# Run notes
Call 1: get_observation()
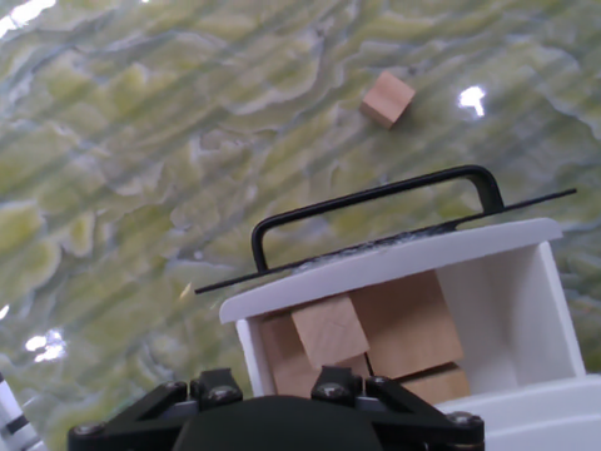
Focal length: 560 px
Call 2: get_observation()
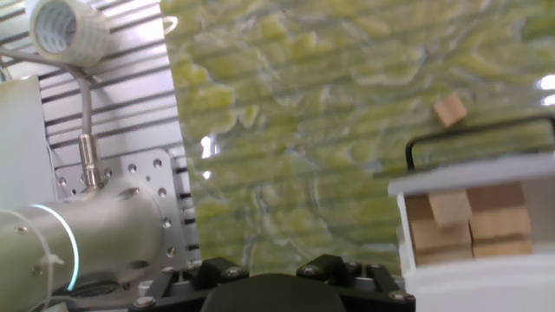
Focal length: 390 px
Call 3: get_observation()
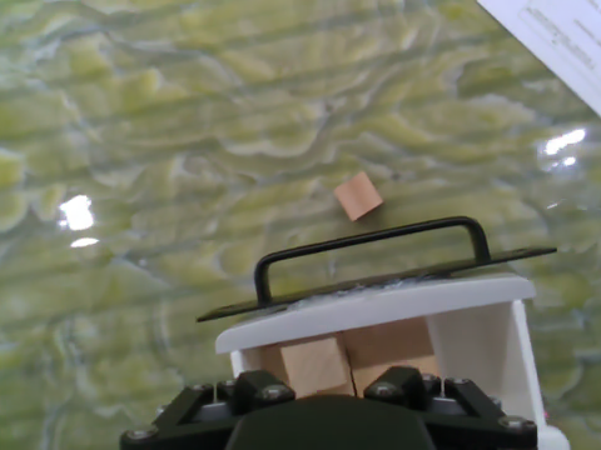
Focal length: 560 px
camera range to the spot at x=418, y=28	46.6 centimeters
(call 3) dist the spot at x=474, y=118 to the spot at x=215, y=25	23.2 centimeters
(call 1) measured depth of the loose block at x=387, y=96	43.8 centimeters
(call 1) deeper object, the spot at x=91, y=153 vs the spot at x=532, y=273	the spot at x=91, y=153
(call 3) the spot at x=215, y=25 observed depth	48.7 centimeters
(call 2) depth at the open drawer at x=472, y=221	35.7 centimeters
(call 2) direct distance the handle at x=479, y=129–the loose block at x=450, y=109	5.4 centimeters
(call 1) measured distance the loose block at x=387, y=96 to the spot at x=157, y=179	19.8 centimeters
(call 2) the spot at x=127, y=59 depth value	62.4 centimeters
